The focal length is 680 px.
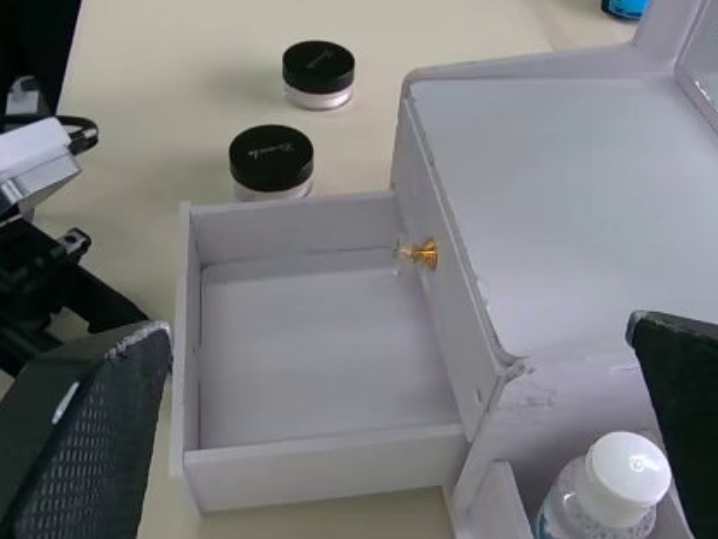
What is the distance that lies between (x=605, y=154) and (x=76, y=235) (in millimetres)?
246

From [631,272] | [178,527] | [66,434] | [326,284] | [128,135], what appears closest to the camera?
[66,434]

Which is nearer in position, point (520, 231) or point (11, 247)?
point (520, 231)

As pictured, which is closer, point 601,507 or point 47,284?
point 601,507

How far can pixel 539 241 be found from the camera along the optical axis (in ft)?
0.814

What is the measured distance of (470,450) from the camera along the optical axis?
0.255 m

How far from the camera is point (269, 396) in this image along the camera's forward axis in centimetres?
33.2

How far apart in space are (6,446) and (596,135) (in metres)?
0.280

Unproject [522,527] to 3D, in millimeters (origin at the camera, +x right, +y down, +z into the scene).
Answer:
(57, 90, 235)

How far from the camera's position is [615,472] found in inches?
7.90

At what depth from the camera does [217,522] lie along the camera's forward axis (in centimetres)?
29.0

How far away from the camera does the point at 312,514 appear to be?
0.297 metres

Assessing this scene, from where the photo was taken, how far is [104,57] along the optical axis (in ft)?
1.699

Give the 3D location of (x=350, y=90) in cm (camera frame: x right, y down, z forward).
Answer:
(-0.6, -13.1, 49.8)

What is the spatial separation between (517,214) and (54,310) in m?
0.219

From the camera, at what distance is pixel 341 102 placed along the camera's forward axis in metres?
0.495

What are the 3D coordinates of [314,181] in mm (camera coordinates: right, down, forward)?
(-29, -57, 442)

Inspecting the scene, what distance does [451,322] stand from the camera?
0.262m

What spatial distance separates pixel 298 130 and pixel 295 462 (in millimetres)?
275

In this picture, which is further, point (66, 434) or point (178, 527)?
point (178, 527)

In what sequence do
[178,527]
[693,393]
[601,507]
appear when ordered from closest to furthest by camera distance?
[693,393] < [601,507] < [178,527]

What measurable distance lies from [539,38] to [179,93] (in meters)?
0.313

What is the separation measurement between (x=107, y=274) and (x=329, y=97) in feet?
0.669
